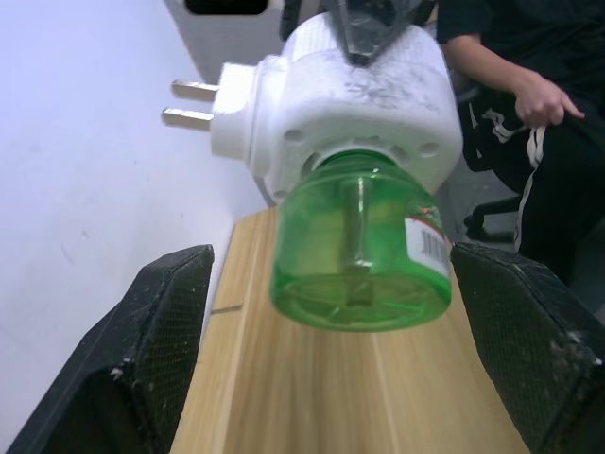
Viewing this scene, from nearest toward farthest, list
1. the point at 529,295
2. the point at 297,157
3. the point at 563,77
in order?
the point at 529,295 < the point at 297,157 < the point at 563,77

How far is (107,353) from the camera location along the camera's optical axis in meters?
0.06

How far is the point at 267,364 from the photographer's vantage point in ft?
1.17

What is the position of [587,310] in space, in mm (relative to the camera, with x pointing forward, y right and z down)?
(63, 49, 15)

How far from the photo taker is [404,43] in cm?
9.8

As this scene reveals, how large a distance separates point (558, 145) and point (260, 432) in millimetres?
895

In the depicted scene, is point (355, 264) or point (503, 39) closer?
point (355, 264)

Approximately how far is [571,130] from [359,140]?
0.97 metres

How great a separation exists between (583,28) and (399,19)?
3.531 ft

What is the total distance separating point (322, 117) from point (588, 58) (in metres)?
1.09

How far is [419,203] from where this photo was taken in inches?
3.50

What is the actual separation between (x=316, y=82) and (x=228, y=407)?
318 millimetres

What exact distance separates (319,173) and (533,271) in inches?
1.93

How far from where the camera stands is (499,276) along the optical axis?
0.256ft

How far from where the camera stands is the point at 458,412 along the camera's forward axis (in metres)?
0.26

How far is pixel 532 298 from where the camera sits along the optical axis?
0.07 meters

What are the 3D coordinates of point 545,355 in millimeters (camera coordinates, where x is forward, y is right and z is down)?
(64, 43, 23)

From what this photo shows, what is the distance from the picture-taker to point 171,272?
76 millimetres

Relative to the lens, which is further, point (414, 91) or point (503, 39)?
point (503, 39)

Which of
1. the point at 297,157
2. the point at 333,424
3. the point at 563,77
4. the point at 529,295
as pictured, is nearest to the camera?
the point at 529,295

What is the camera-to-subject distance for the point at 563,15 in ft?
2.83

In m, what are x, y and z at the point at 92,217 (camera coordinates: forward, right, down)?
(0.331, -0.189, -0.008)
